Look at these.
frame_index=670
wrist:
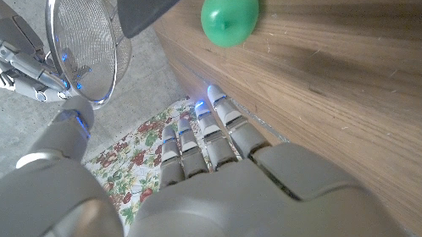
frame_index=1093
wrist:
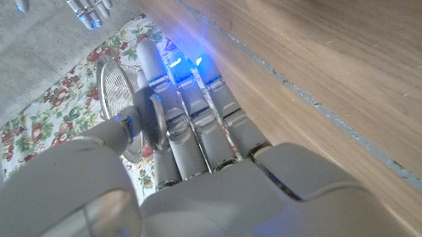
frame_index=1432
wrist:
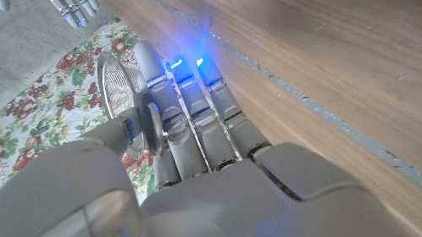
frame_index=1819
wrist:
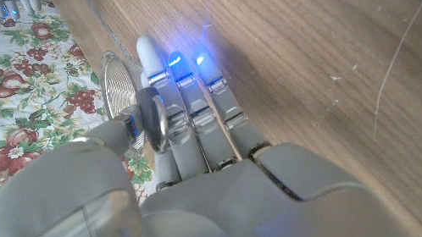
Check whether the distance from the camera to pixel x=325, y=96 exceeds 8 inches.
No
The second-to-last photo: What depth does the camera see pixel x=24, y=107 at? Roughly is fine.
Roughly 28 inches
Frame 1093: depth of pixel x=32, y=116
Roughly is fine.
Roughly 31 inches
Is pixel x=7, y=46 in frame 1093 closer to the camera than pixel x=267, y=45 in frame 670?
No
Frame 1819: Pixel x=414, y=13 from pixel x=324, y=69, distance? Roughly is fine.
Roughly 2 inches
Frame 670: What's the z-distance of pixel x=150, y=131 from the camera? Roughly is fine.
Roughly 39 inches
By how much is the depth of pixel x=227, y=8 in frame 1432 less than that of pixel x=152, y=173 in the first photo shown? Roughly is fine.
19 inches
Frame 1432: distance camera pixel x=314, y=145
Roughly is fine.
Roughly 14 inches
